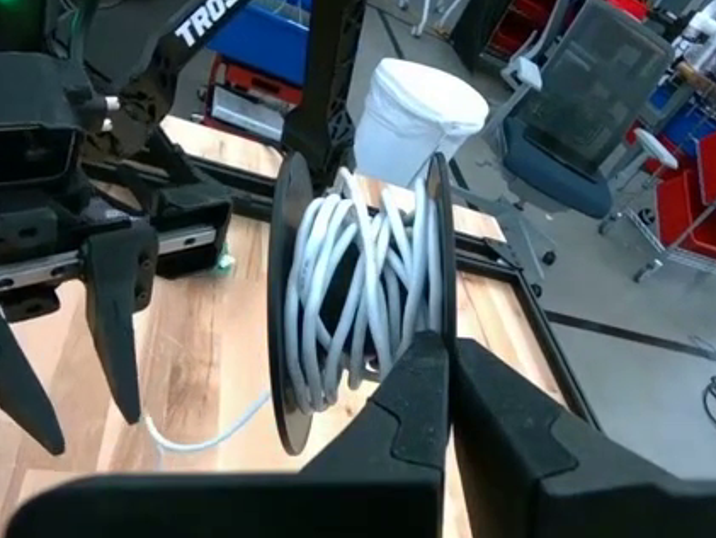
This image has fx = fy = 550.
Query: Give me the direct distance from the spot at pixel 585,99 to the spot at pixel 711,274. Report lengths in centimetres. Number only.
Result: 213.9
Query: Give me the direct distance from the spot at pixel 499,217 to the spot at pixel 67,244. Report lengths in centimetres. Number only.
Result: 243.8
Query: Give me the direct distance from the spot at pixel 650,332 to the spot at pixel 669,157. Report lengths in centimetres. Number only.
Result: 95.6
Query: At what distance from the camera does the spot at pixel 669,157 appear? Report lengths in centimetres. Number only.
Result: 211.1
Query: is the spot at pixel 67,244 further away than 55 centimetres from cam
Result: no
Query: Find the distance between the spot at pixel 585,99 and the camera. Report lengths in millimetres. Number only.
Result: 2253
